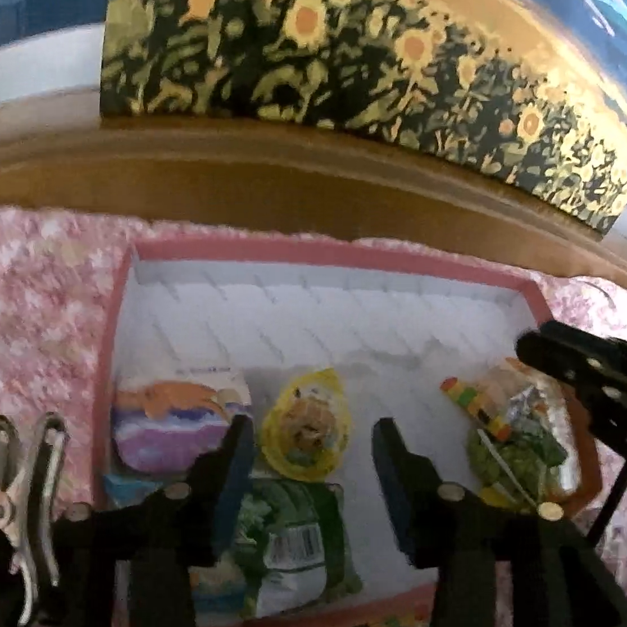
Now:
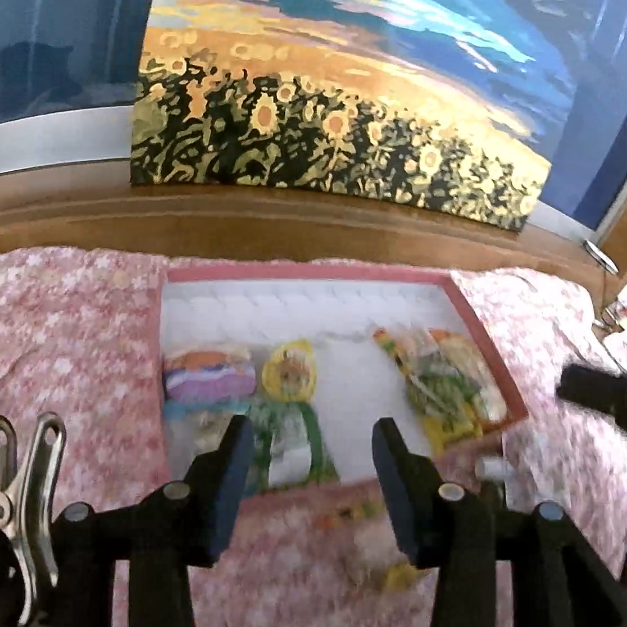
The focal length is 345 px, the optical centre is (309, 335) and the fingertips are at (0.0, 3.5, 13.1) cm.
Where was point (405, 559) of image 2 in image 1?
out of view
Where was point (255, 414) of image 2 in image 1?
[247, 509]
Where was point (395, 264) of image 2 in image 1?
[470, 256]
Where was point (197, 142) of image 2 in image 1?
[198, 54]
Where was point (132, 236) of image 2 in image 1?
[99, 189]
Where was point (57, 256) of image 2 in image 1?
out of view
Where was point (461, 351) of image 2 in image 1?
[544, 394]
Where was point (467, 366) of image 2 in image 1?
[549, 419]
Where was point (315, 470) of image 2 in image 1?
[331, 589]
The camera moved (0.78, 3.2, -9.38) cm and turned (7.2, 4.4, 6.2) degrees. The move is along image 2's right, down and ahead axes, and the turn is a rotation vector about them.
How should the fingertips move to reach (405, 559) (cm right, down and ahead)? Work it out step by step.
Same point in image 1: out of view, so can't triangulate
Depth by eye ~ 16.4 cm
Right of the camera ~ 5.6 cm
Down from the camera ~ 13.0 cm
From the fingertips = (right, down, depth) - fingertips = (5.6, 13.0, 16.4) - (0.0, 3.5, 13.1) = (5.6, 9.5, 3.3) cm
Is that point where the fingertips would close? no
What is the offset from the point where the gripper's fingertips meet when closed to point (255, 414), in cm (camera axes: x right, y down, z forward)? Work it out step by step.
Same point in image 1: (247, 509)
Lens distortion: noticeable, but triangulation still works here
Corrected for the turn = (247, 509) rotated by (-7.2, -4.4, -6.2) degrees = (237, 579)
Parallax in y = 579 - 414 = 165 px
Pixels from centre = 579 - 335 = 244 px
Depth = (focal length * move down - pixels from centre * move ahead) / parallax = (345 * 3.2 - 244 * (-9.38)) / 165 = (1104 - (-2288.72)) / 165 = 3392.72 / 165 = 20.6 cm
Right of the camera = (x - centre x) * depth / focal length = (255 - 309) * 20.6 / 345 = -3.2 cm
Down from the camera = (y - centre y) * depth / focal length = (414 - 335) * 20.6 / 345 = 4.7 cm
From the fingertips = (right, down, depth) - fingertips = (-3.2, 4.7, 20.6) - (0.0, 3.5, 13.1) = (-3.2, 1.2, 7.5) cm
Is that point where the fingertips would close? no
